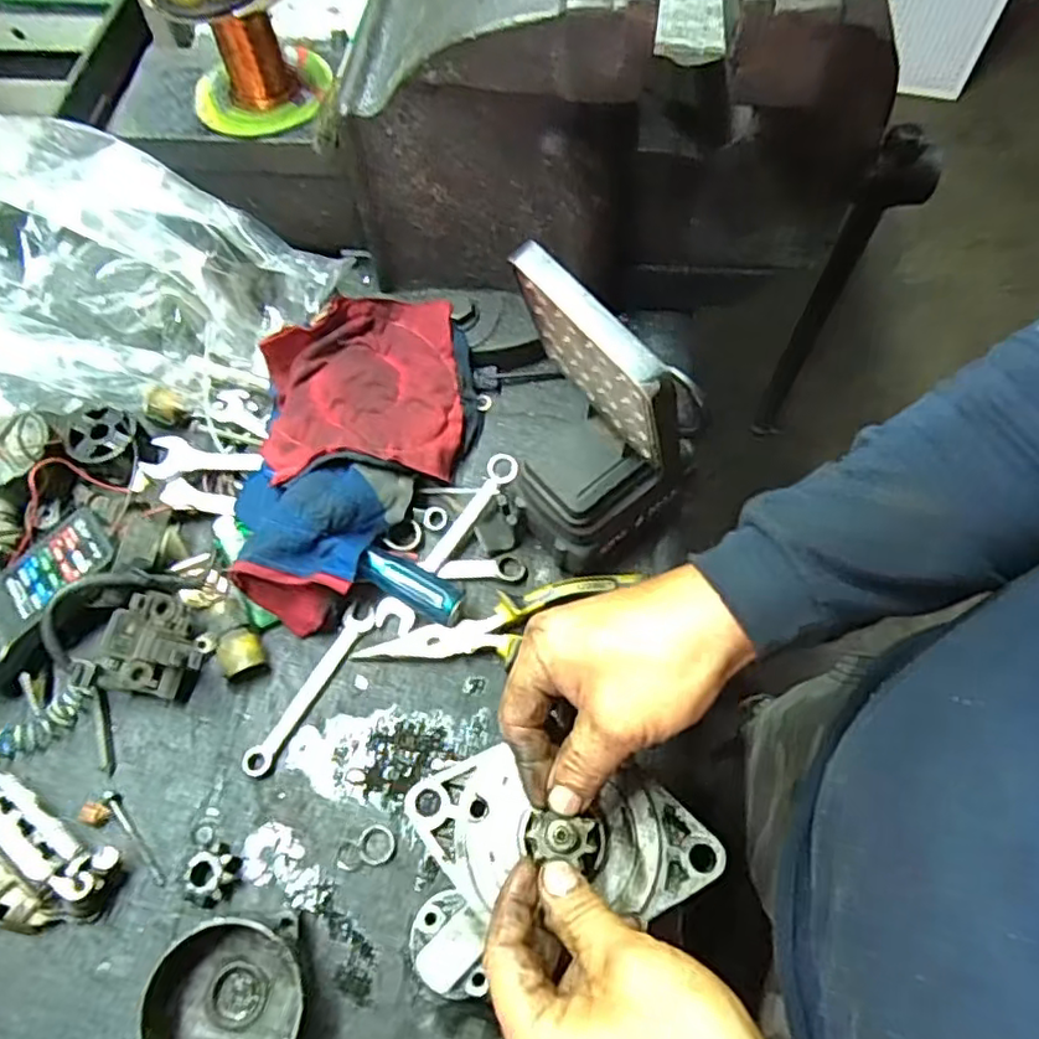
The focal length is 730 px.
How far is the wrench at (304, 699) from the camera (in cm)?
47.8
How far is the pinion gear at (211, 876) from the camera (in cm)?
42.5
